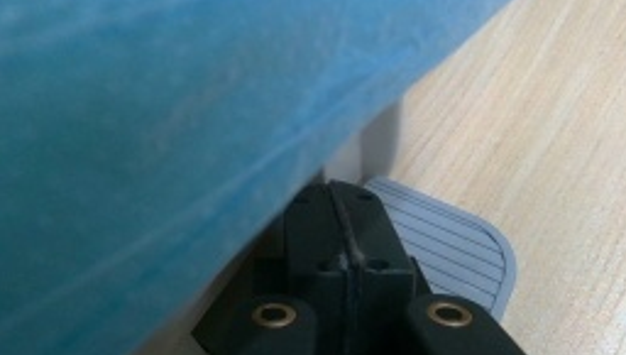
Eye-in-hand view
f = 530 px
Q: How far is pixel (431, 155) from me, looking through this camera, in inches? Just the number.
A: 5.6
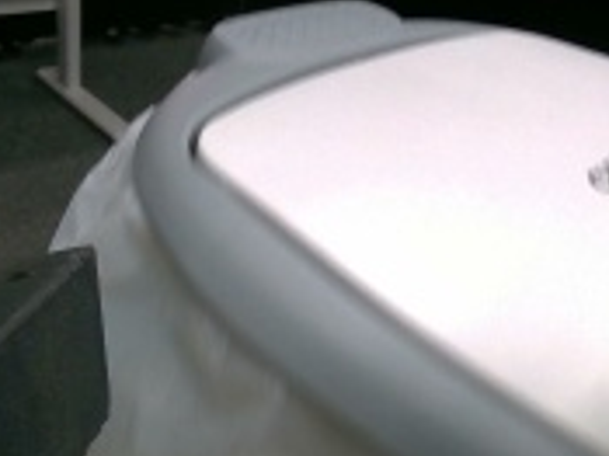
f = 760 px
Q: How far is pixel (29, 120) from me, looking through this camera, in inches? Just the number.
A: 81.7
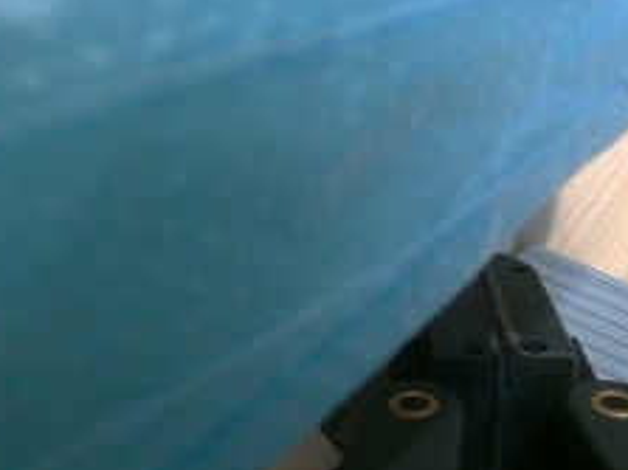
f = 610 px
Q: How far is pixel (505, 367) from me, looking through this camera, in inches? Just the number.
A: 2.8
